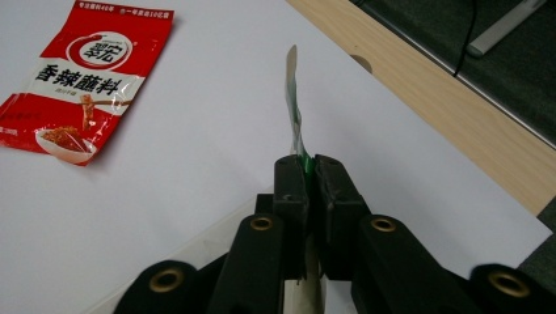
Let me check the distance from the red sauce packet at (81, 81) to point (276, 107). 238 mm.
Compare point (59, 224) with the red sauce packet at (81, 81): which one is closer to the camera? Point (59, 224).
Is point (202, 29) farther from the camera than point (276, 107), or is it the other way around? Point (202, 29).
For the log: distance between point (290, 43) and point (202, 29)? 120 mm.
What depth would a depth sensor at the camera report for point (483, 62)? 1167 mm.
